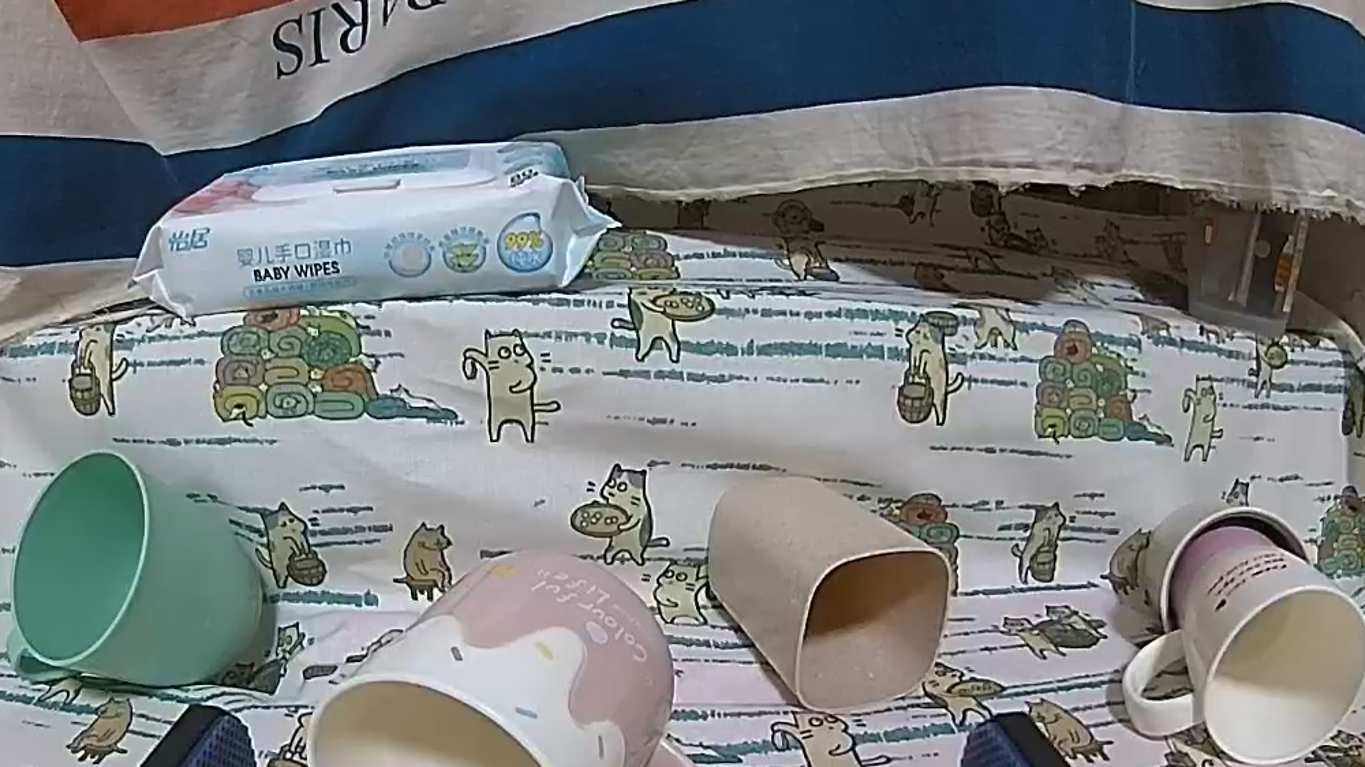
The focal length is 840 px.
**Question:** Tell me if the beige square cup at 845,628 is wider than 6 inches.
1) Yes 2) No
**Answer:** 2

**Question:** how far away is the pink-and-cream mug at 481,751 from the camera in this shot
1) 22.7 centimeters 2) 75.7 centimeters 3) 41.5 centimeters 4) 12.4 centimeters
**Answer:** 1

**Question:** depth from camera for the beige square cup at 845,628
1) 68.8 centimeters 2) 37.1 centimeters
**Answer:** 2

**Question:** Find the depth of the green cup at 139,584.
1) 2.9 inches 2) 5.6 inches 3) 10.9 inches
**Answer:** 3

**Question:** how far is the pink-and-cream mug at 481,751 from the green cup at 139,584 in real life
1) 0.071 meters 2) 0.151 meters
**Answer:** 2

